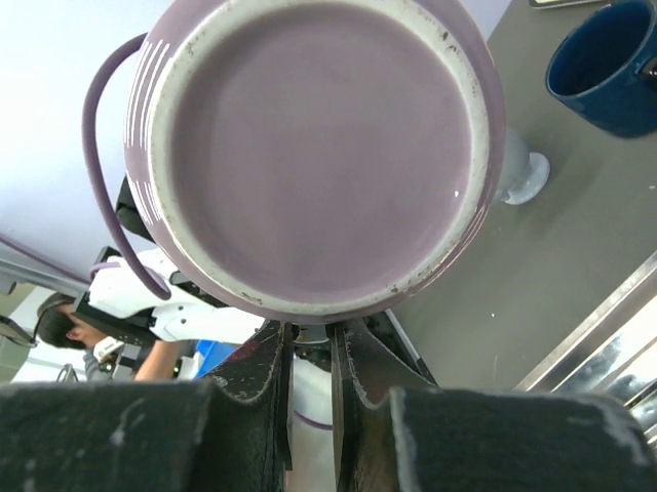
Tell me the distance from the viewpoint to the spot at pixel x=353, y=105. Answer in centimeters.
Approx. 9.6 centimetres.
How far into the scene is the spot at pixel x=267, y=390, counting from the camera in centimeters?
Approx. 6.9 centimetres.
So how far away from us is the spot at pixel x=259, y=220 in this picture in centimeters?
Approx. 10.4 centimetres.
